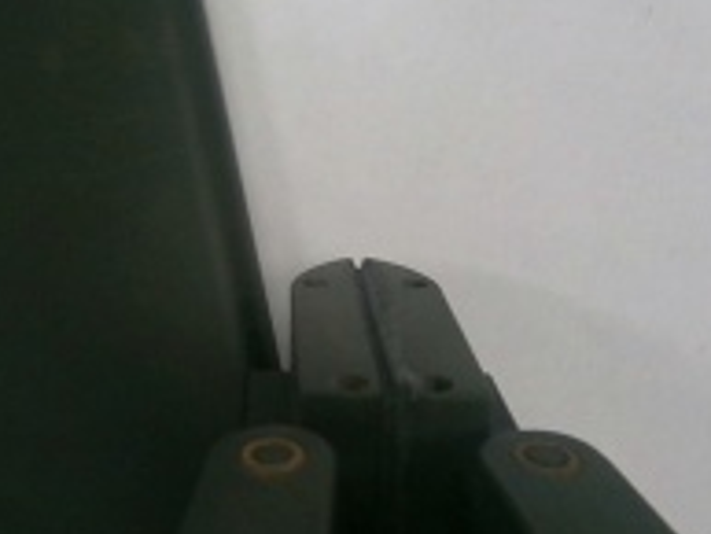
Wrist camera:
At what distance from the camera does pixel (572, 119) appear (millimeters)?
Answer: Around 117 mm.
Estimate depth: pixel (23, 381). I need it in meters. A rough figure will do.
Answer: Around 0.09 m.
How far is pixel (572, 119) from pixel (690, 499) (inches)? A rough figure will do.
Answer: Around 2 in.
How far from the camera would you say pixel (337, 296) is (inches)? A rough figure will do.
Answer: Around 4 in.
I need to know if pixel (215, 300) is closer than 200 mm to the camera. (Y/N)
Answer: Y.
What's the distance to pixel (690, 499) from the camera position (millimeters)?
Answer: Around 107 mm.
